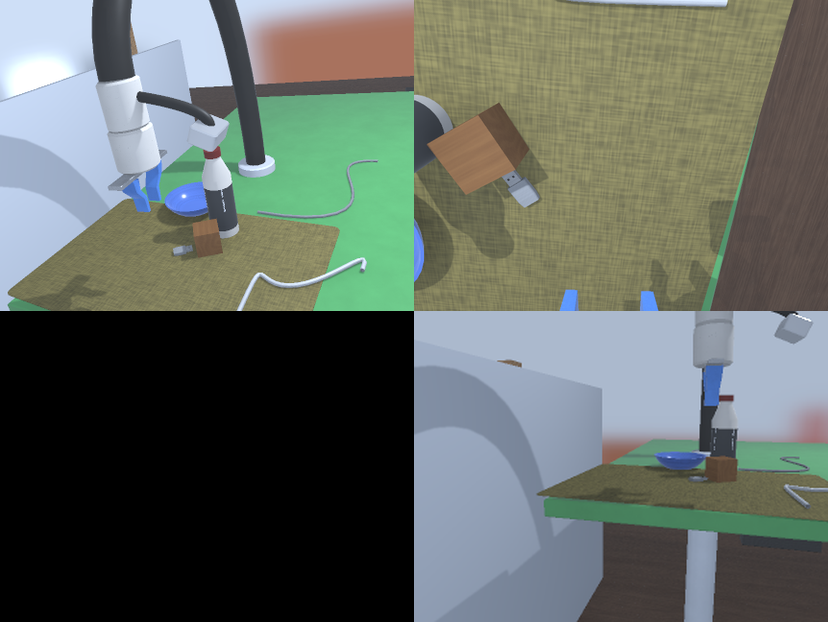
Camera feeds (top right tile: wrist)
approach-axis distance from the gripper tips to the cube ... 99mm.
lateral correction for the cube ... Left.
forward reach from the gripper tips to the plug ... 134mm.
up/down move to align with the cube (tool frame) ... Up by 36mm.
